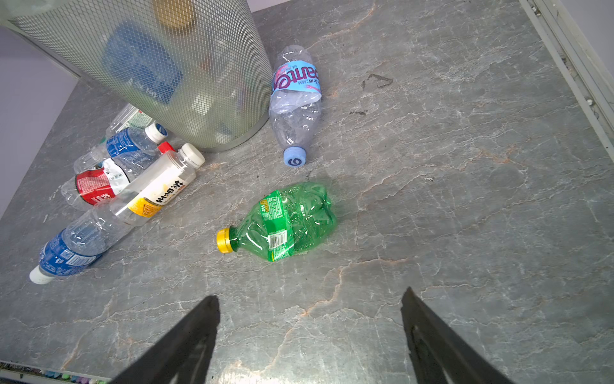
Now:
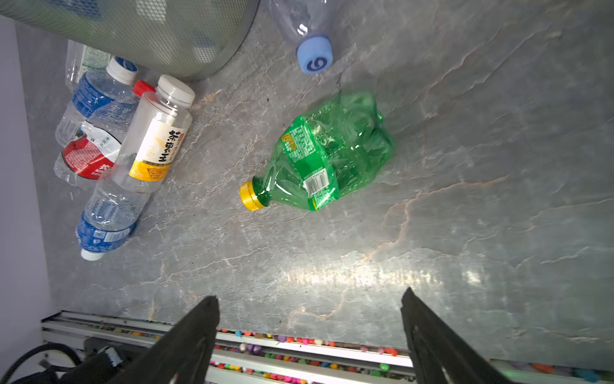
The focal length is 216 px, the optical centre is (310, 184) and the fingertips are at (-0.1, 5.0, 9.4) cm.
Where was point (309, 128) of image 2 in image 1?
[280, 199]
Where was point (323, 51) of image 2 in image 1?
[300, 155]
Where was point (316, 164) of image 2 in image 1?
[281, 226]
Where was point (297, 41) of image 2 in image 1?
[285, 146]
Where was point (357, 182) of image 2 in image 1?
[307, 244]
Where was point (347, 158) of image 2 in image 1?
[303, 225]
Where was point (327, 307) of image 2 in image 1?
[262, 362]
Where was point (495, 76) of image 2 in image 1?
[400, 194]
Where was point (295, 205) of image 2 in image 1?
[257, 254]
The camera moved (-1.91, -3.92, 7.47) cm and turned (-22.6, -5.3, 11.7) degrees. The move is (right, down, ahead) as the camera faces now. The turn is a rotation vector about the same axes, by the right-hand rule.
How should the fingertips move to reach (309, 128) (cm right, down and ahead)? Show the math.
In image 1: (280, 199)
Lens distortion: small
Without the rotation = (280, 199) rotated by (22.6, 5.3, -11.7) degrees = (294, 116)
Shift in x = 294 - 309 = -15 px
Pixels from centre = 294 - 310 = -16 px
Depth = (focal length * move right - pixels from centre * move ahead) / shift = (216 * (-1.91) - (-16) * 7.47) / (-15) = (-412.56 - (-119.52)) / (-15) = -293.04 / (-15) = 19.5 cm
Right of the camera: about -0.1 cm
Down from the camera: about -4.8 cm
Offset = (right, down, depth) - fingertips = (-0.1, -4.8, 19.5) - (-0.1, 5.0, 9.4) = (0.0, -9.8, 10.1) cm
Between the fingers? no
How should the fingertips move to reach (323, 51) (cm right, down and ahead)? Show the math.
In image 1: (300, 155)
Lens distortion: small
Without the rotation = (300, 155) rotated by (22.6, 5.3, -11.7) degrees = (304, 60)
Shift in x = 304 - 323 = -19 px
Pixels from centre = 304 - 310 = -6 px
Depth = (focal length * move right - pixels from centre * move ahead) / shift = (216 * (-1.91) - (-6) * 7.47) / (-19) = (-412.56 - (-44.82)) / (-19) = -367.74 / (-19) = 19.4 cm
Right of the camera: about 1.2 cm
Down from the camera: about -11.2 cm
Offset = (right, down, depth) - fingertips = (1.2, -11.2, 19.4) - (-0.1, 5.0, 9.4) = (1.3, -16.2, 10.0) cm
Between the fingers? no
